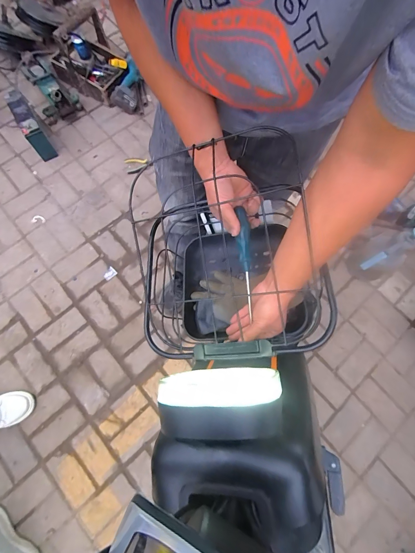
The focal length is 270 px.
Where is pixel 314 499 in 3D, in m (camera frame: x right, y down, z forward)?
(0.114, 0.237, 0.285)

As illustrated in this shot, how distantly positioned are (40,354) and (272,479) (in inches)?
40.38

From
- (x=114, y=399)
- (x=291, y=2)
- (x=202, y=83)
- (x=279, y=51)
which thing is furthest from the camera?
(x=114, y=399)

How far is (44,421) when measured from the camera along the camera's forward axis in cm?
96.5

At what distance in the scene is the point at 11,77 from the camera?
4.432 feet

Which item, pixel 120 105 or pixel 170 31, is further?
pixel 120 105

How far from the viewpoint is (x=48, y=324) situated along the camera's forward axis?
1.07 meters

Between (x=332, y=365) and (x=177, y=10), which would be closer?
(x=177, y=10)

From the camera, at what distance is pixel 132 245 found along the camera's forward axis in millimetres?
1173

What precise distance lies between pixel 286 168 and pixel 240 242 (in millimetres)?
221

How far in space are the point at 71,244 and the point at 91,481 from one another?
886 mm

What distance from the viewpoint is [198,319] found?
0.58m

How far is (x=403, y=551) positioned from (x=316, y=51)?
141.4cm

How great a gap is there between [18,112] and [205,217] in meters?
1.10

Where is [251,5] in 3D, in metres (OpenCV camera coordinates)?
(0.037, -0.228, 0.226)

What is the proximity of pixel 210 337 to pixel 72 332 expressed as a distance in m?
0.73

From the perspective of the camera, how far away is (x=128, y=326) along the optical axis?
42.60 inches

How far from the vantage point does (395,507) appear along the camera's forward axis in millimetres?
914

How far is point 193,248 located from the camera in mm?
653

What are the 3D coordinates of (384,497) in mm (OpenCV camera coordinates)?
(601, 750, 916)

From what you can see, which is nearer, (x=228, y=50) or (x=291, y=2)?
(x=291, y=2)

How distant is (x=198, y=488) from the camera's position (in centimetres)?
28.9

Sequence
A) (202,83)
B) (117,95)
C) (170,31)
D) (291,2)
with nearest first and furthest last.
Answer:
(291,2) < (170,31) < (202,83) < (117,95)
